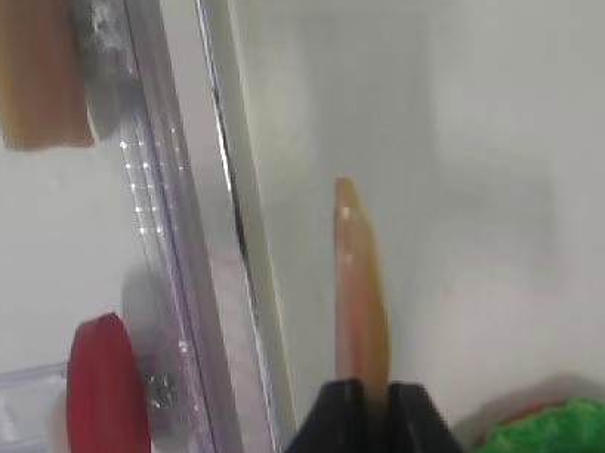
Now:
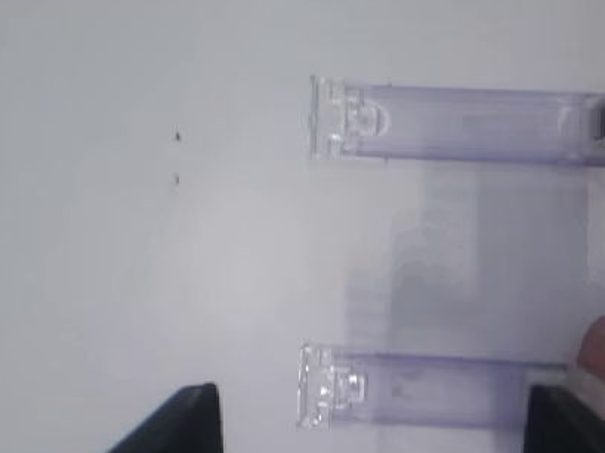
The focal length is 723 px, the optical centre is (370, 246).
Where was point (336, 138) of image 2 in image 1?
out of view
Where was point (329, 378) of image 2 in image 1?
out of view
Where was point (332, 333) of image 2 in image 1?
out of view
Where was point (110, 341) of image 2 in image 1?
out of view
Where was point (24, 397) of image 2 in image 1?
out of view
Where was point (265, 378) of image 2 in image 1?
out of view
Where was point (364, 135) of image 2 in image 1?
out of view
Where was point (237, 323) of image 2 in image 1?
out of view
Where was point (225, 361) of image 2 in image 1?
out of view
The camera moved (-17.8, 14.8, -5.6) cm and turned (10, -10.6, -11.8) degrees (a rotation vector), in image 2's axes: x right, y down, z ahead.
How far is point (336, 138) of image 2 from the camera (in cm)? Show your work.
Same point in image 1: out of view, so can't triangulate
Depth by eye ≈ 34.4 cm
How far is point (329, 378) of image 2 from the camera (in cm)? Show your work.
Same point in image 1: out of view, so can't triangulate
Depth by eye ≈ 34.7 cm
